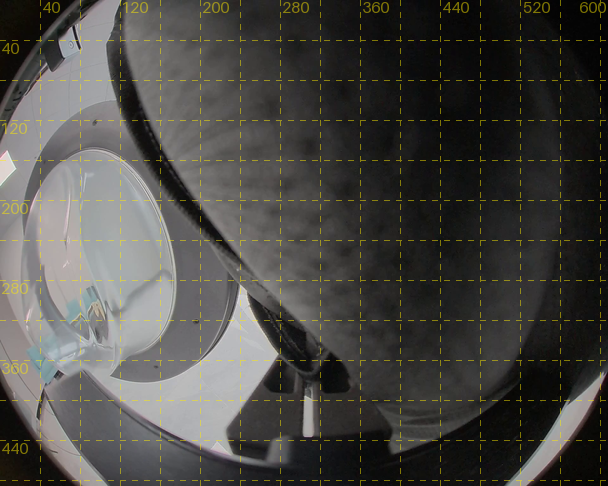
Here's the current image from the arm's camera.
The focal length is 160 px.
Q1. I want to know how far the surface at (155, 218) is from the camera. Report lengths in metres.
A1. Approx. 0.145 meters.

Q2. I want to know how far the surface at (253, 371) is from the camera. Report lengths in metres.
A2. Approx. 0.395 meters.

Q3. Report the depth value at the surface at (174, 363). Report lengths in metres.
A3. Approx. 0.174 meters.

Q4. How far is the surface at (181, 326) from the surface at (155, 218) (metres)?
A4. Approx. 0.145 meters.

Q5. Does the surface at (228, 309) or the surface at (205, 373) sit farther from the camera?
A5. The surface at (205, 373).

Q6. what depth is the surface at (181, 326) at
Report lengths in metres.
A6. Approx. 0.175 meters.

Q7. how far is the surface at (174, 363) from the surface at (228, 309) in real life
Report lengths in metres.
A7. Approx. 0.139 meters.

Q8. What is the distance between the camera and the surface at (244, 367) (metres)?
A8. Approx. 0.416 meters.

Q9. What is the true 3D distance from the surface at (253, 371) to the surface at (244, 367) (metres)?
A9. Approx. 0.041 meters.

